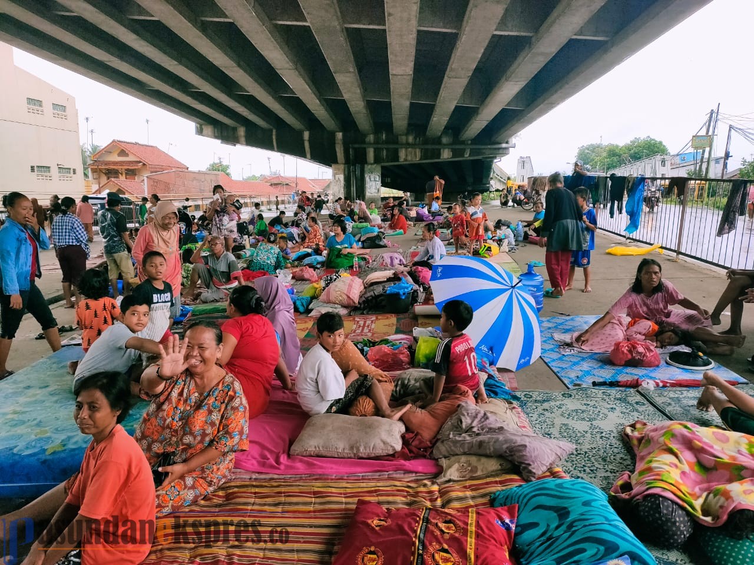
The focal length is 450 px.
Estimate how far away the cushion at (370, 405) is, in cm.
344.3
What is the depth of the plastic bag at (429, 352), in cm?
457.0
